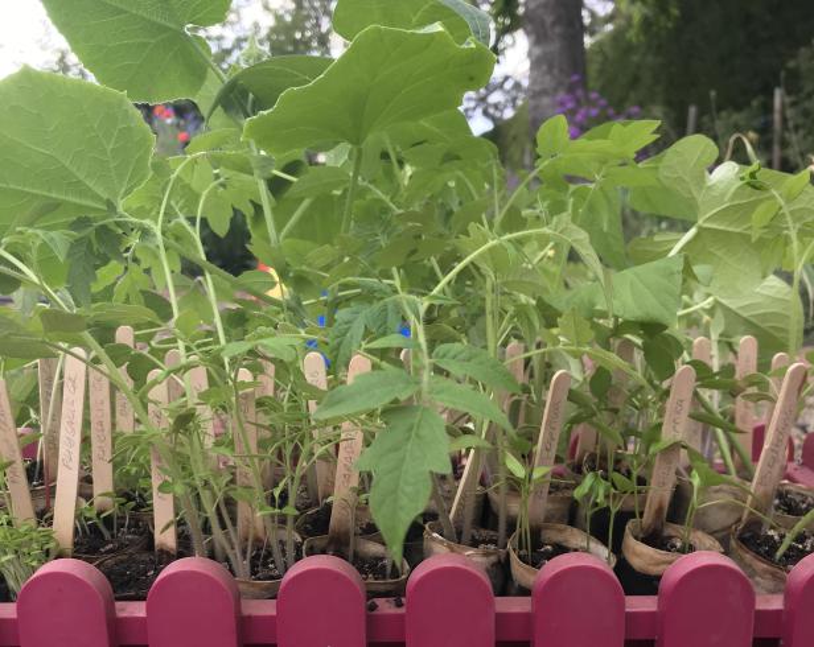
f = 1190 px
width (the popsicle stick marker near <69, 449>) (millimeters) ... 9
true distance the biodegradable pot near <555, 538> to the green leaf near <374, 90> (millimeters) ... 229
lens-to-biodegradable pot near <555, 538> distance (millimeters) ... 572
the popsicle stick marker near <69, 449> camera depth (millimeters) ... 569
